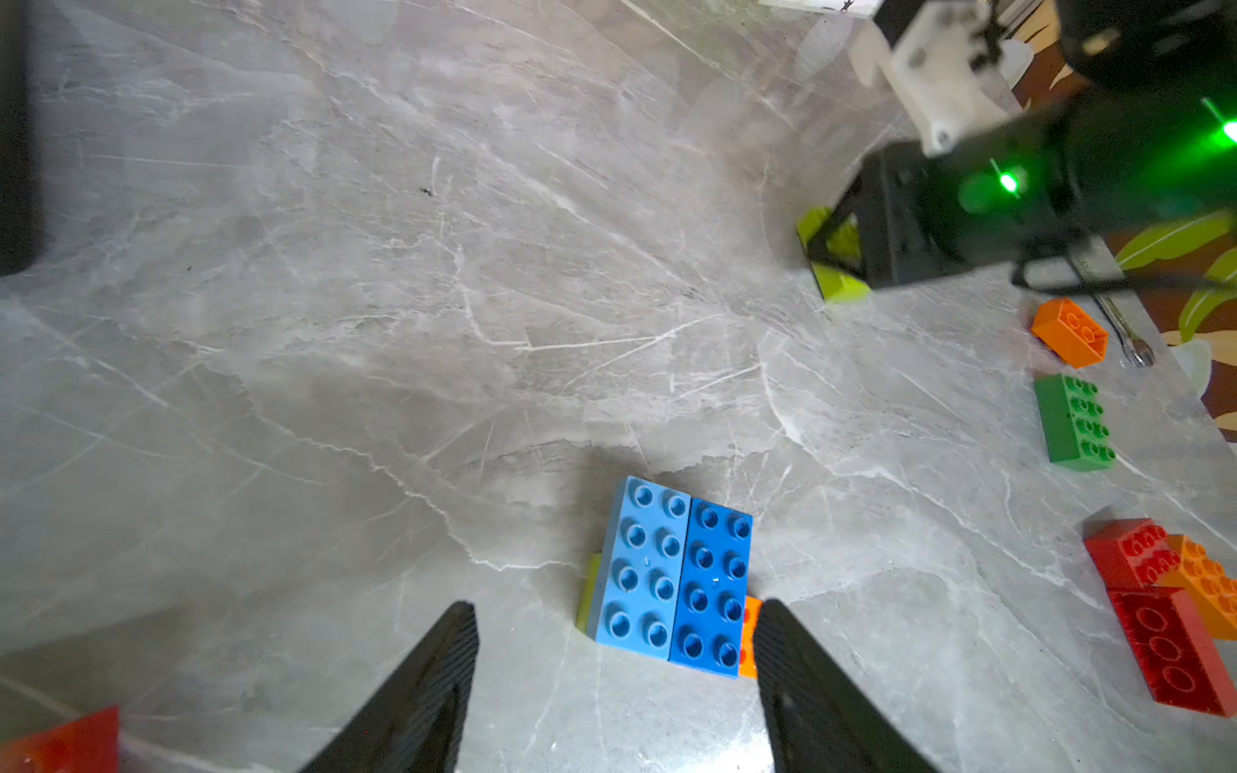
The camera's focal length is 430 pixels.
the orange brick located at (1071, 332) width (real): 0.041 meters
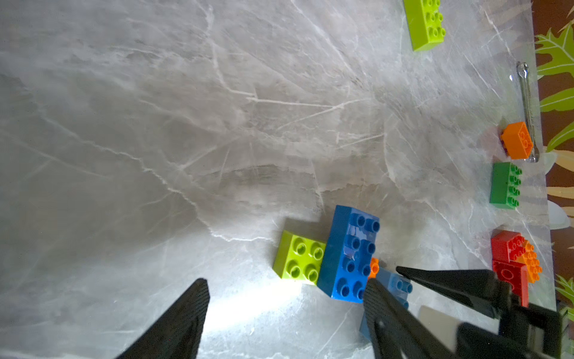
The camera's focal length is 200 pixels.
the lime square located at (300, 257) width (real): 0.037 meters
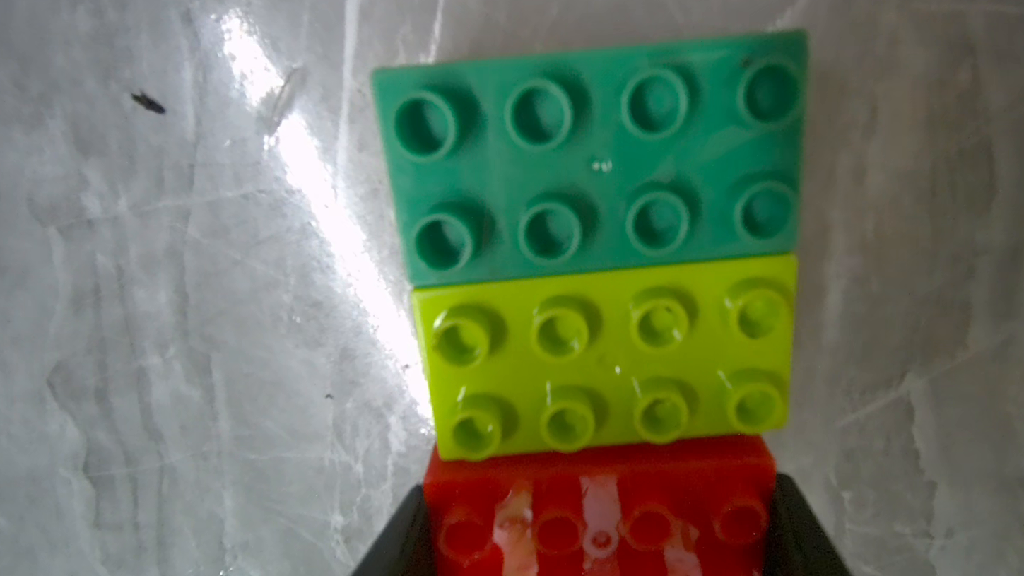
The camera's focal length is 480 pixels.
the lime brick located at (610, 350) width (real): 0.029 meters
